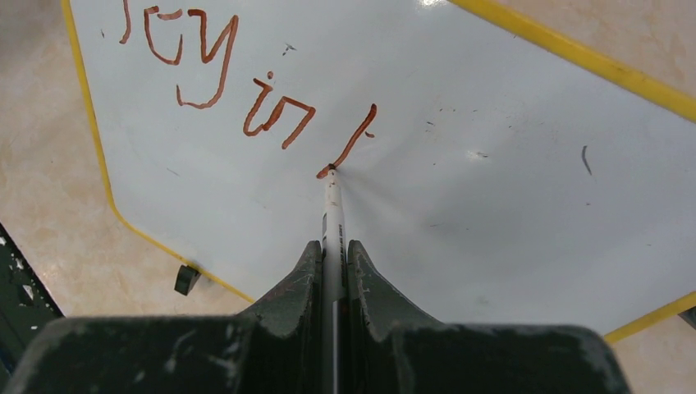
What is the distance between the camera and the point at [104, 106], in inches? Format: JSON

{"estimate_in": 9.0}

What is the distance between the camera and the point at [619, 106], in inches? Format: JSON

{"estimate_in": 4.9}

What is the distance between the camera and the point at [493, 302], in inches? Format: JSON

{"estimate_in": 7.9}

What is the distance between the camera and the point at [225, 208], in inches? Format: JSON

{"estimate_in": 9.7}

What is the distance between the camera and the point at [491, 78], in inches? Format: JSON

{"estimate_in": 5.3}

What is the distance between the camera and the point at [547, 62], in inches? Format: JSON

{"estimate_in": 4.9}

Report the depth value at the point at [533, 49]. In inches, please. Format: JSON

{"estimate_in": 4.9}

